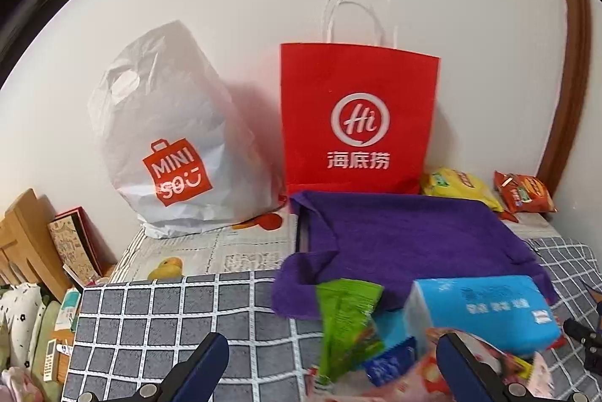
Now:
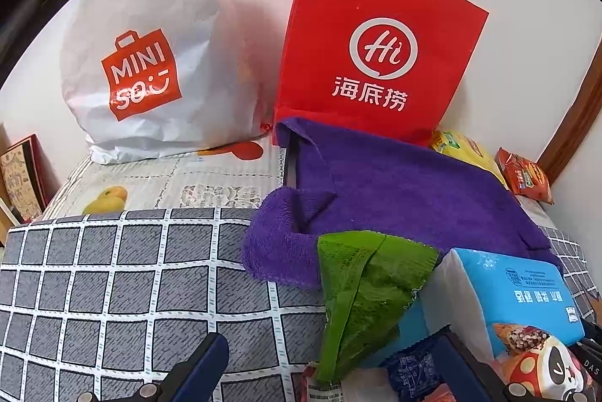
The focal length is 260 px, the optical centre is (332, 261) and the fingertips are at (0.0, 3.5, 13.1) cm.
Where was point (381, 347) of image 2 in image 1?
[368, 356]
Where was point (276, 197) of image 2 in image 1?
[289, 261]
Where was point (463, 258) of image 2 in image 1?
[422, 287]
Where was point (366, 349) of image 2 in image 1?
[350, 356]
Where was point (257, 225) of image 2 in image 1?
[278, 281]
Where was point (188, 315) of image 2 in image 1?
[236, 343]
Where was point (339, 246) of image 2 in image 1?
[327, 291]
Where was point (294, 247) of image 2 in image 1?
[304, 294]
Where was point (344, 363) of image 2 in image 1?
[335, 365]
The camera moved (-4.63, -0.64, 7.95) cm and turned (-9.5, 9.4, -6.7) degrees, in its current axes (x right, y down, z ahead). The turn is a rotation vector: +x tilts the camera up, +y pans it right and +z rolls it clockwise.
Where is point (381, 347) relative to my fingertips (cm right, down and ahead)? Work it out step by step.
In image 1: (368, 356)
Lens distortion: small
Without the rotation = (368, 356) rotated by (9.5, -9.4, 6.7) degrees = (316, 310)
Disparity in x = 316 - 381 = -65 px
Pixels from centre = 316 - 332 = -16 px
Depth = (focal length × move right - pixels from centre × move ahead) / disparity = (260 × (-4.63) - (-16) × 7.95) / (-65) = (-1203.8 - (-127.2)) / (-65) = -1076.6 / (-65) = 16.6 cm
Right of the camera ≈ 3.2 cm
Down from the camera ≈ 5.7 cm
Offset = (right, down, depth) - fingertips = (3.2, 5.7, 16.6) - (0.0, 3.5, 13.1) = (3.2, 2.2, 3.5) cm
Would closing now pinch that exact spot? no
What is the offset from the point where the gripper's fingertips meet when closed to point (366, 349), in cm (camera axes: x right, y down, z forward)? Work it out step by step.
In image 1: (350, 356)
Lens distortion: small
Without the rotation = (350, 356) rotated by (9.5, -9.4, 6.7) degrees = (299, 309)
Disparity in x = 299 - 366 = -67 px
Pixels from centre = 299 - 332 = -33 px
Depth = (focal length × move right - pixels from centre × move ahead) / disparity = (260 × (-4.63) - (-33) × 7.95) / (-67) = (-1203.8 - (-262.35)) / (-67) = -941.45 / (-67) = 14.1 cm
Right of the camera ≈ 1.9 cm
Down from the camera ≈ 4.9 cm
Offset = (right, down, depth) - fingertips = (1.9, 4.9, 14.1) - (0.0, 3.5, 13.1) = (1.9, 1.4, 1.0) cm
Would closing now pinch that exact spot? maybe
